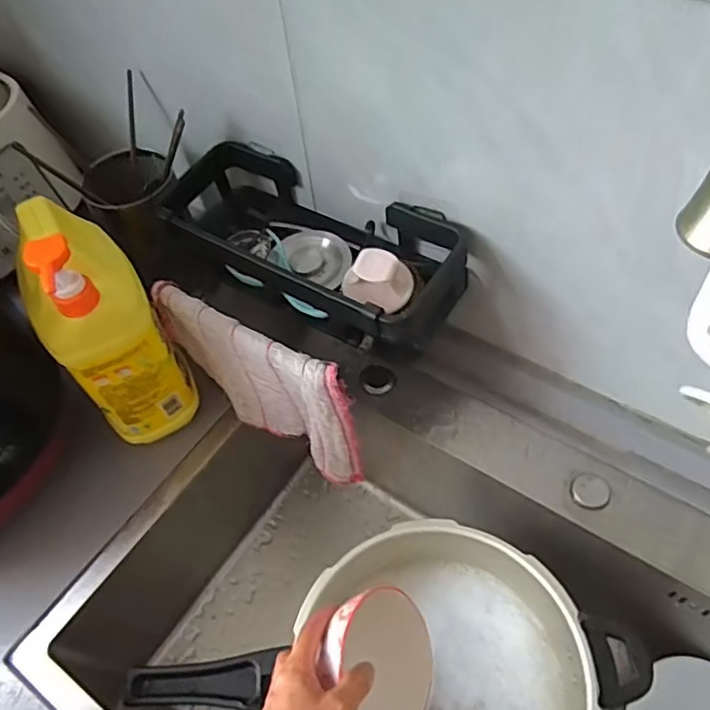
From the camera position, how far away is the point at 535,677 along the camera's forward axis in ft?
1.916

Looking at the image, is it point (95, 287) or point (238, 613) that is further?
point (238, 613)

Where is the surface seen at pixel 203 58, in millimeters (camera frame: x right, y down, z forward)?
(-147, -289, 589)

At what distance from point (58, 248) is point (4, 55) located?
585 mm

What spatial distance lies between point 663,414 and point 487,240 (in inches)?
9.03

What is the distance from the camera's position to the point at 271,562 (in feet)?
2.451

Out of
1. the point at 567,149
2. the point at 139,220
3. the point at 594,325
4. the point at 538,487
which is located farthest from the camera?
the point at 139,220

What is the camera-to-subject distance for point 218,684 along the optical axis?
56.8 centimetres

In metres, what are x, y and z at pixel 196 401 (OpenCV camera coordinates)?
(-0.166, 0.049, 0.636)

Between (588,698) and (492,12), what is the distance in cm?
52.6

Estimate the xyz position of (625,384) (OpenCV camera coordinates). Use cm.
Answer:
(24.8, 2.7, 55.6)

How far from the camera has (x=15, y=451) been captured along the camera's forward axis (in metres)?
0.517

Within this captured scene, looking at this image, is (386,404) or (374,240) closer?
(374,240)

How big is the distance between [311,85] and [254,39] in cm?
6.5

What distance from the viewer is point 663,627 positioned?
56.7 cm

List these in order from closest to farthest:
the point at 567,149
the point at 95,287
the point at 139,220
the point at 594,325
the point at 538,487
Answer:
the point at 567,149, the point at 95,287, the point at 594,325, the point at 538,487, the point at 139,220

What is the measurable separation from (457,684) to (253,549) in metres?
0.287

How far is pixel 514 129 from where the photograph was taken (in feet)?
1.455

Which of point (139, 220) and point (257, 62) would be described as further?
point (139, 220)

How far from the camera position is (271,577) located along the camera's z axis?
0.739 meters

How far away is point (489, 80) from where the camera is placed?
427 millimetres

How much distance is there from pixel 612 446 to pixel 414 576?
0.251 meters

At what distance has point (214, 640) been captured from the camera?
27.84 inches
